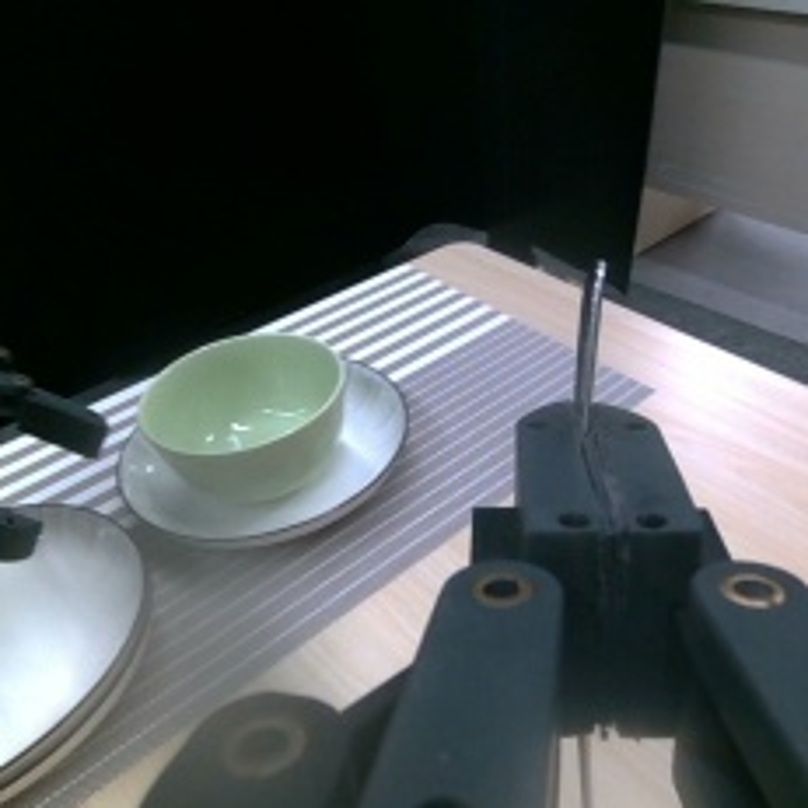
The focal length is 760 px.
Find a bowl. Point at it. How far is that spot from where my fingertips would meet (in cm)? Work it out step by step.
Where the fingertips would meet: pixel (572, 461), depth ≈ 11.2 cm
Bowl: pixel (243, 400), depth ≈ 50.7 cm
Ahead = object depth - fingertip depth = 50.7 - 11.2 = 39.5 cm
Right of the fingertips ≈ -18.9 cm
Down from the fingertips ≈ -1.8 cm
Distance = sqrt(ahead^2 + right^2 + down^2) = sqrt(39.5^2 + (-18.9)^2 + (-1.8)^2) = 43.8 cm
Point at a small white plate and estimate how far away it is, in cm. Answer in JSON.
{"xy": [218, 522], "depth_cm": 45.3}
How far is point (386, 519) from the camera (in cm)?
46.4
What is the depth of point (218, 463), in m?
0.41
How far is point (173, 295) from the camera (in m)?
1.51
